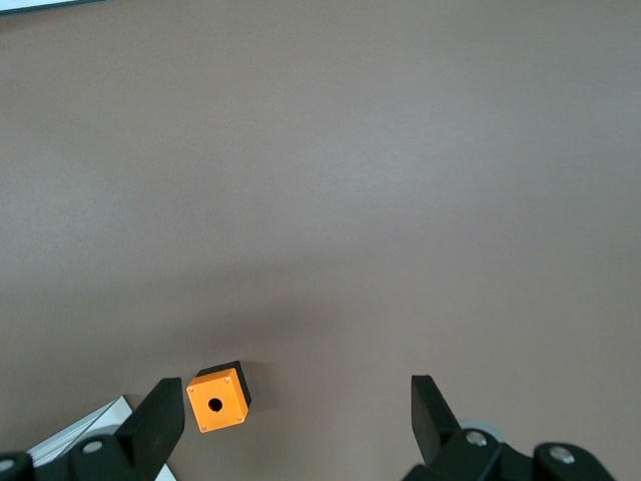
1. What's the length of the vector from the point at (414, 414) to the point at (223, 154)?
A) 54 cm
B) 106 cm
A
2. What's the length of the vector from the point at (45, 152) to the point at (315, 172)?
A) 10 cm
B) 92 cm
C) 44 cm
D) 21 cm
C
3. What's the length of the vector from the point at (17, 128) to the point at (149, 44)?
A) 50 cm
B) 25 cm
B
4. Out of the point at (223, 154) and the point at (414, 414), which one is the farther away?
A) the point at (223, 154)
B) the point at (414, 414)
A
5. what is distance of the point at (149, 44) to the camera
A) 245 cm
B) 60 cm
C) 121 cm
B
6. Camera distance of the point at (17, 128)?
A) 126 cm
B) 62 cm
B
7. What's the distance from my viewpoint to the point at (622, 333)?
A) 7 cm
B) 63 cm
C) 31 cm
D) 15 cm
B
